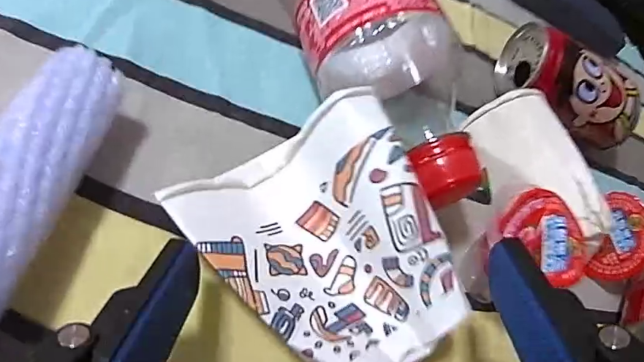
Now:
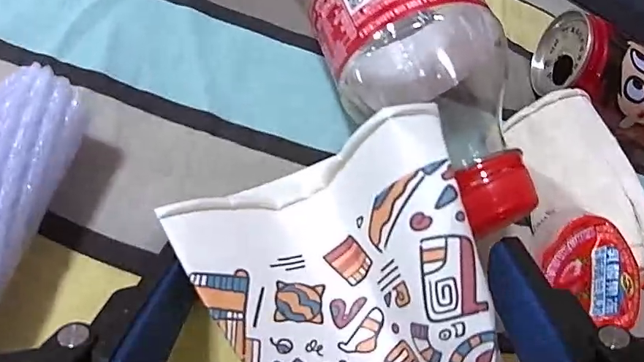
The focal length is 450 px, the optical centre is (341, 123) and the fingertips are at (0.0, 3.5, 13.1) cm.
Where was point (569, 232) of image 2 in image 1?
[521, 202]
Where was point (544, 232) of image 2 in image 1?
[499, 202]
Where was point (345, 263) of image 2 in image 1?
[315, 224]
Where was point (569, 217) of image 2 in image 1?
[520, 190]
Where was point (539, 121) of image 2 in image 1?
[499, 115]
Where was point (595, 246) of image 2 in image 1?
[544, 214]
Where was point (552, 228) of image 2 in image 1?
[505, 198]
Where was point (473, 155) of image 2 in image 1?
[427, 135]
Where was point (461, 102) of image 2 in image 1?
[423, 94]
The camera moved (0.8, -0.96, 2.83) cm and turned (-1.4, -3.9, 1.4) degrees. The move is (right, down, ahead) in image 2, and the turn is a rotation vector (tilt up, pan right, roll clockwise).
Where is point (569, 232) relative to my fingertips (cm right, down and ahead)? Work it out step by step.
Same point in image 1: (521, 202)
Lens distortion: too large to triangulate
Depth ≈ 11.8 cm
Right of the camera ≈ 6.7 cm
Down from the camera ≈ 3.2 cm
From the fingertips = (right, down, depth) − fingertips = (6.7, 3.2, 11.8) − (0.0, 3.5, 13.1) = (6.7, -0.3, -1.3) cm
Is that point where the fingertips would close? no
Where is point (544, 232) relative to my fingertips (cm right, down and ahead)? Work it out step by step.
Same point in image 1: (499, 202)
Lens distortion: too large to triangulate
Depth ≈ 12.0 cm
Right of the camera ≈ 6.0 cm
Down from the camera ≈ 3.2 cm
From the fingertips = (right, down, depth) − fingertips = (6.0, 3.2, 12.0) − (0.0, 3.5, 13.1) = (6.0, -0.3, -1.1) cm
Is that point where the fingertips would close? no
